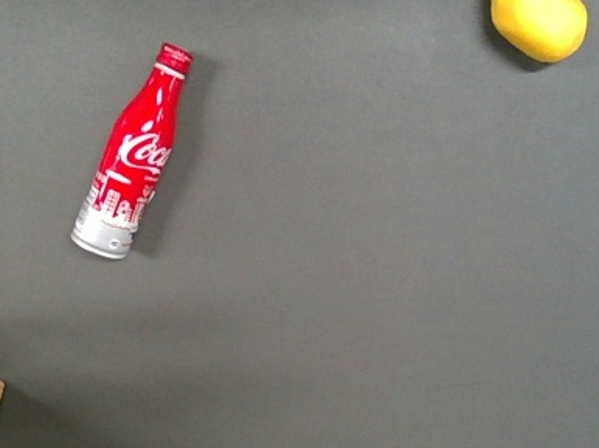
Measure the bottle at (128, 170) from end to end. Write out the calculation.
True size ≈ 18.6 cm
Edge pixels: (94, 253), (180, 48)
Size in pixels = √((180 − 94)² + (253 − 48)²) = 222 px
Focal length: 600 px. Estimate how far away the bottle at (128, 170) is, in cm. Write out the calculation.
Depth = focal length × true size ÷ size in pixels = 600 × 18.6 ÷ 222 = 50.3 cm
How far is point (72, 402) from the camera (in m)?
0.61
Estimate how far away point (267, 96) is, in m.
0.53
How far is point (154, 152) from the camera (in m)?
0.50
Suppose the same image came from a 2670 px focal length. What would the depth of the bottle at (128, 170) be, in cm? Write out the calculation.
Depth = focal length × true size ÷ size in pixels = 2670 × 18.6 ÷ 222 = 223.7 cm
